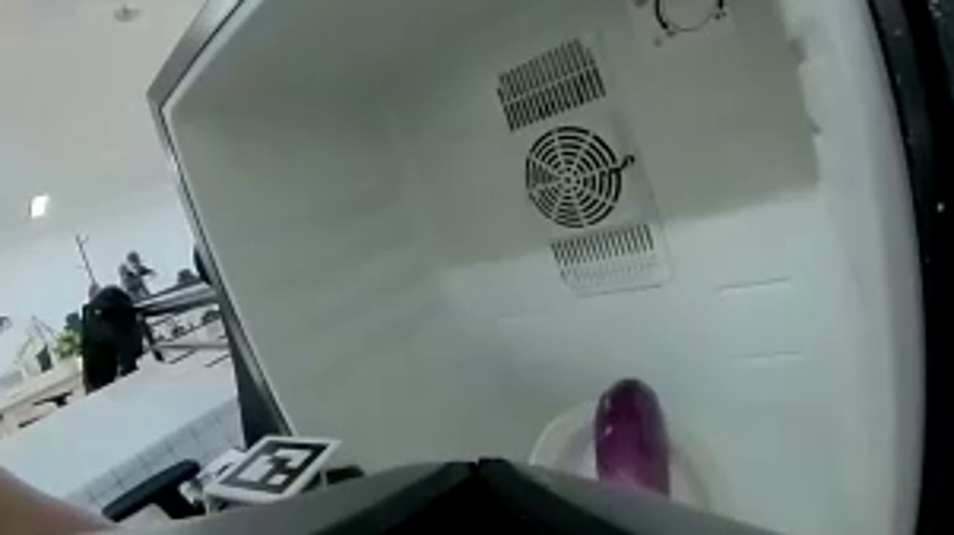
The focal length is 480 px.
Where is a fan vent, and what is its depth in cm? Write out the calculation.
Location: (568, 169)
Edges: (557, 225), (589, 132)
Size in the image = sqrt((589 - 557)^2 + (225 - 132)^2) = 98 px
Actual size ≈ 7.9 cm
Depth = focal length * actual size / size in the image = 480 * 7.9 / 98 = 38.7 cm
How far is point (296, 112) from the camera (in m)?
0.373
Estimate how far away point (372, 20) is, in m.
0.280
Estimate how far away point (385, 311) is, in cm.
44.2
